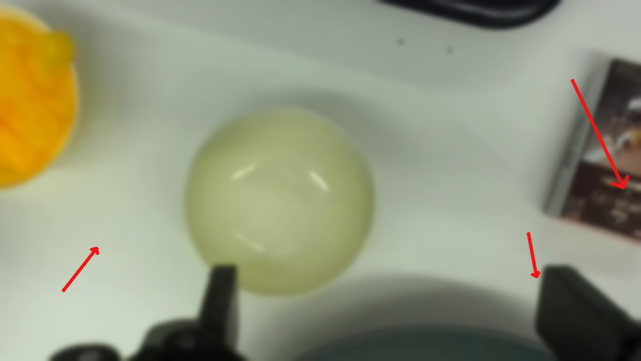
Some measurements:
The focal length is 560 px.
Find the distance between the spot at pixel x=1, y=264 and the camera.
about 272 millimeters
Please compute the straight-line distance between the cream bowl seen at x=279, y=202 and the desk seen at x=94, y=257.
about 99 millimeters
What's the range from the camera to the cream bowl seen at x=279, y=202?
about 279 millimeters
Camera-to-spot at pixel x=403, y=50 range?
about 280 millimeters
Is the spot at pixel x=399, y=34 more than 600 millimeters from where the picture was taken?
no
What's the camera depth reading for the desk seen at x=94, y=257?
about 274 millimeters
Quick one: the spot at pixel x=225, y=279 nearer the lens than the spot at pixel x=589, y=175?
yes
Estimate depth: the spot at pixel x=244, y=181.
about 278 millimeters
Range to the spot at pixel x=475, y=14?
about 246 millimeters
